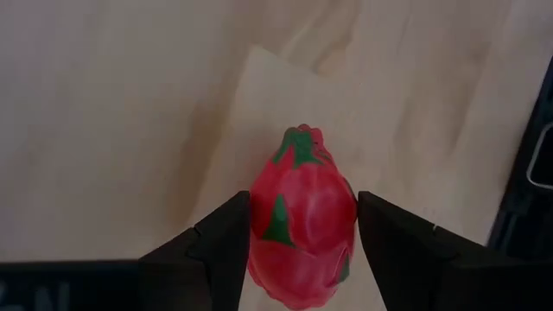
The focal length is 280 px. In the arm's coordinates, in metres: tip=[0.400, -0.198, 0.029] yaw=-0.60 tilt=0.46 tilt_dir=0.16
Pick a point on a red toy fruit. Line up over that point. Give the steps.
Red toy fruit: pixel (301, 219)
Spot straight below the gripper: (304, 206)
Error right in the image ≈ -0.008 m
Error up in the image ≈ -0.001 m
Image right, in the arm's axes = (cos(yaw), sin(yaw)) = (cos(-0.60), sin(-0.60)) = (0.825, -0.565)
Image up, in the arm's axes = (-sin(yaw), cos(yaw)) = (0.565, 0.825)
Move = error right × image right + error up × image up = -0.008 × (0.825, -0.565) + (-0.001) × (0.565, 0.825) = (-0.007, 0.004) m
New position = tip + move = (0.400, -0.198) + (-0.007, 0.004) = (0.393, -0.194) m
Distance to move = √((-0.007)² + 0.004²) = 0.008 m
Lined up before moving (within 0.02 m)? 0.008 < 0.02, so yes
